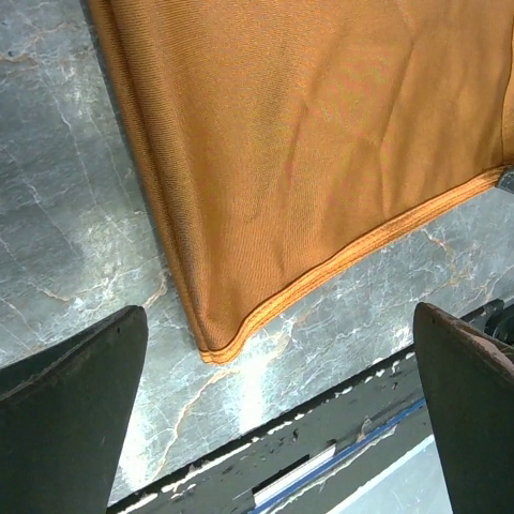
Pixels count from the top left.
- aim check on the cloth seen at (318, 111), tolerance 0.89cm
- no
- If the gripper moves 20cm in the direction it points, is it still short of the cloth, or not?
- no
